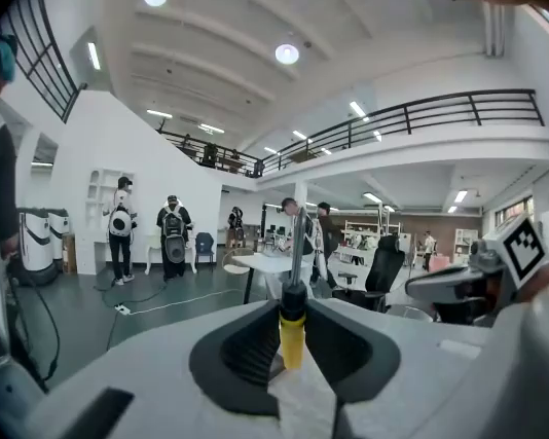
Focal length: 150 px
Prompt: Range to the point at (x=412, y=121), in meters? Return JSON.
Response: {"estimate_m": 2.01}

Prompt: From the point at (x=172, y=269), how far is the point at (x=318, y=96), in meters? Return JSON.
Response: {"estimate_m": 5.84}

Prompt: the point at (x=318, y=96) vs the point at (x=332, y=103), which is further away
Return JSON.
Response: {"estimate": "point at (x=332, y=103)"}

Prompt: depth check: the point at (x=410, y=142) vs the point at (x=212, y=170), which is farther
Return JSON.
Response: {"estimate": "point at (x=212, y=170)"}

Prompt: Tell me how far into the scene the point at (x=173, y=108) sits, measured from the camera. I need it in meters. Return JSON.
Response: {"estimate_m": 5.53}

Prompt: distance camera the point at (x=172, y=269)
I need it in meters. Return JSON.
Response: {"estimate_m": 2.54}

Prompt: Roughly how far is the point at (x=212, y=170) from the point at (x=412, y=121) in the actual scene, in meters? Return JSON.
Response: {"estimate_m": 5.40}

